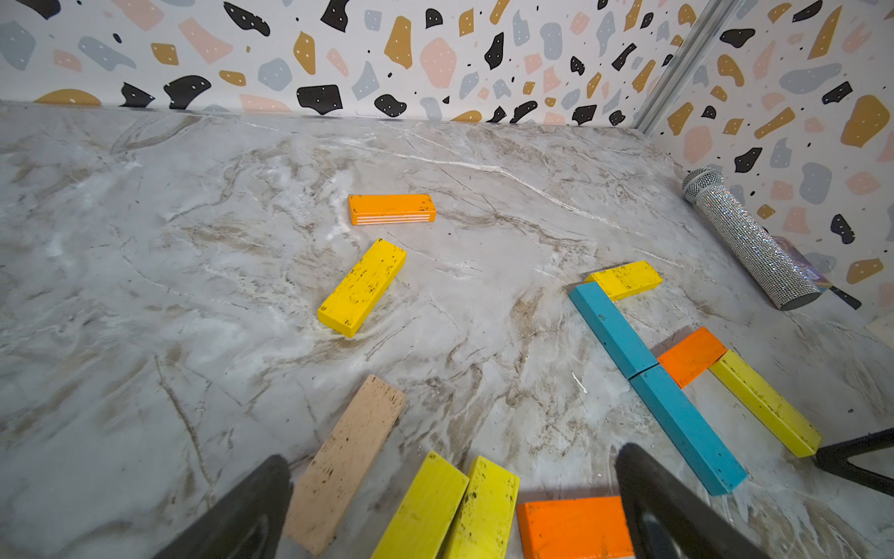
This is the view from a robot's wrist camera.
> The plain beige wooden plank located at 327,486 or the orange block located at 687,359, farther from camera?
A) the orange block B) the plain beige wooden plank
A)
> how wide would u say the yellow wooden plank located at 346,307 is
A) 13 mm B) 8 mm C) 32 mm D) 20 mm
C)
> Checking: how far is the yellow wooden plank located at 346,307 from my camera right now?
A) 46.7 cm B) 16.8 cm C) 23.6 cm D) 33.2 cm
C)
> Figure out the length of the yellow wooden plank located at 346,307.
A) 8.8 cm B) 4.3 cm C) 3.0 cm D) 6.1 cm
A)
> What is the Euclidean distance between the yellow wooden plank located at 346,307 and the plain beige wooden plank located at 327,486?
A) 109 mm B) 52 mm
A)
